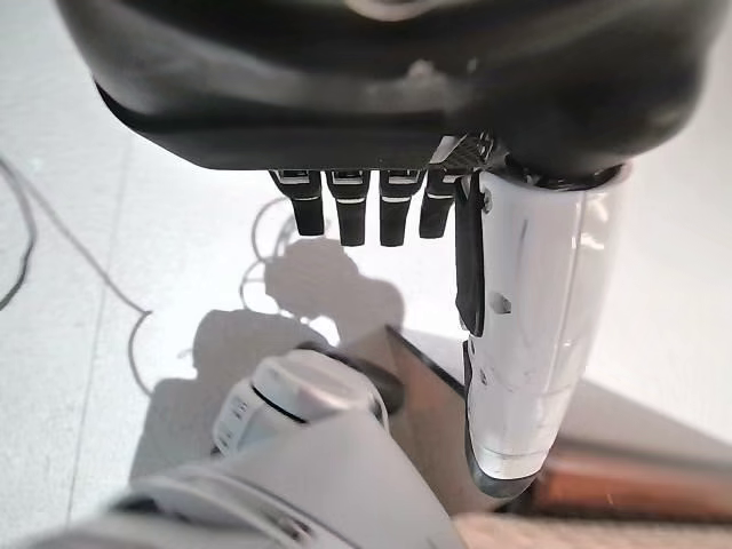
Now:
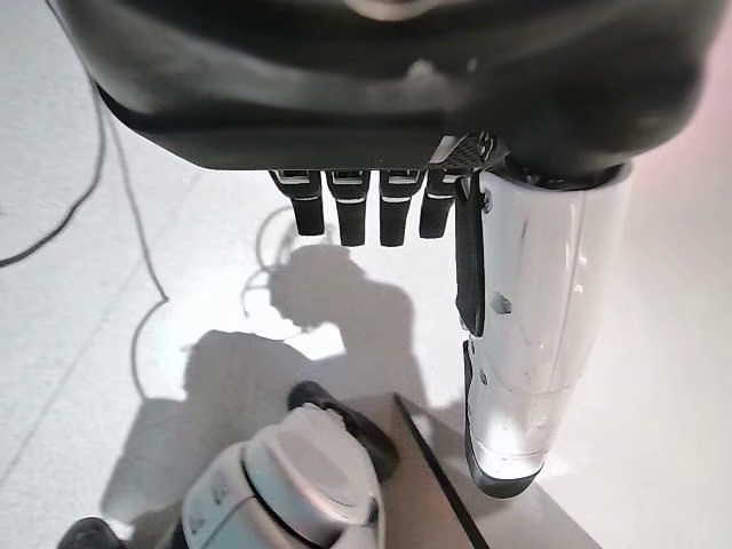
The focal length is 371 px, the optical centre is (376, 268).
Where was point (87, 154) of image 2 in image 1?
[7, 211]
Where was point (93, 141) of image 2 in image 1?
[6, 197]
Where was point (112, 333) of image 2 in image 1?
[107, 365]
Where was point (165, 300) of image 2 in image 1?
[145, 314]
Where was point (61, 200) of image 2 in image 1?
[2, 264]
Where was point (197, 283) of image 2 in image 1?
[166, 293]
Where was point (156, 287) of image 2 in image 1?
[131, 308]
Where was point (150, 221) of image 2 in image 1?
[96, 252]
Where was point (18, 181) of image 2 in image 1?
out of view
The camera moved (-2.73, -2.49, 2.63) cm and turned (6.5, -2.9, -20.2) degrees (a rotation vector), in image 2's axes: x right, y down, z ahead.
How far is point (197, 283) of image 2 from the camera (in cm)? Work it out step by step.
Same point in image 1: (166, 293)
Lens distortion: small
With the camera's turn undone = (166, 293) rotated by (-6.5, 2.9, 20.2) degrees = (186, 264)
Parallax in y = 264 − 283 = -19 px
Pixels from centre = 264 − 268 = -4 px
Depth = (focal length × move down − pixels from centre × move ahead) / parallax = (371 × (-2.49) − (-4) × 2.63) / (-19) = (-923.79 − (-10.52)) / (-19) = -913.27 / (-19) = 48.1 cm
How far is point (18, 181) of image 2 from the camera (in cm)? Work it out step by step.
Same point in image 1: out of view, so can't triangulate
Depth ≈ 46.7 cm
